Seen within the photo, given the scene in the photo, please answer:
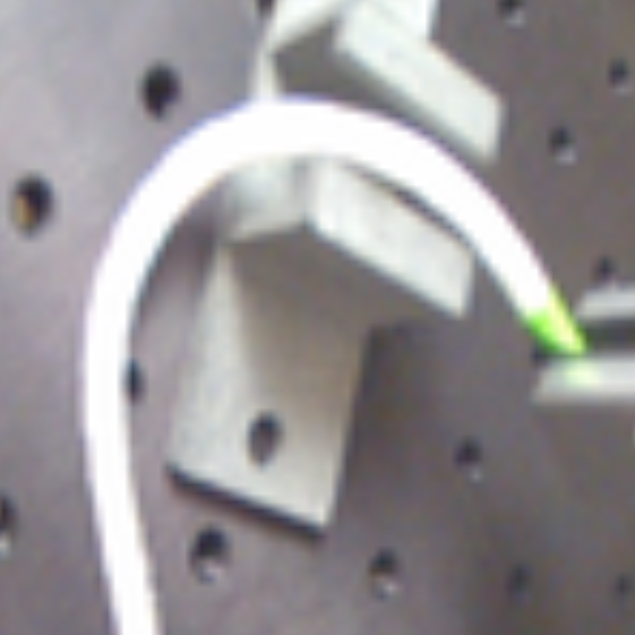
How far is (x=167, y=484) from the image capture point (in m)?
0.139

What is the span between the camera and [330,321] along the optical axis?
15.1 cm

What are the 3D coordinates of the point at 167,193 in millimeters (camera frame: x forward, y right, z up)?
(119, -20, 12)

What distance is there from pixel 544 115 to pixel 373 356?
5.8cm

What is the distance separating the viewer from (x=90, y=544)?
0.131 m

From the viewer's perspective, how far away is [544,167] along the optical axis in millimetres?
184

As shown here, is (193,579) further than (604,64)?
No

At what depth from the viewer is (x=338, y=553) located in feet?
0.509

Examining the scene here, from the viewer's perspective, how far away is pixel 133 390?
140mm

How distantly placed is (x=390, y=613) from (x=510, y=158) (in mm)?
72

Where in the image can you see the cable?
[158,193]

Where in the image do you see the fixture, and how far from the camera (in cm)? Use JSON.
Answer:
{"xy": [296, 287], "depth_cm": 14.4}

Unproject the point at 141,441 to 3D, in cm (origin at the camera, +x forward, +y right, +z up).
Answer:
(13.7, -2.7, -1.4)

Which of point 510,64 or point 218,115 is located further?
point 510,64

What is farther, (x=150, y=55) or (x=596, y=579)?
(x=596, y=579)

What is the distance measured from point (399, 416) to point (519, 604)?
0.144 ft

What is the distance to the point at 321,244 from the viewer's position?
12.4cm

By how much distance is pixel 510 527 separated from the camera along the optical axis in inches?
6.98

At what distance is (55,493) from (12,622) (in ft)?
0.052
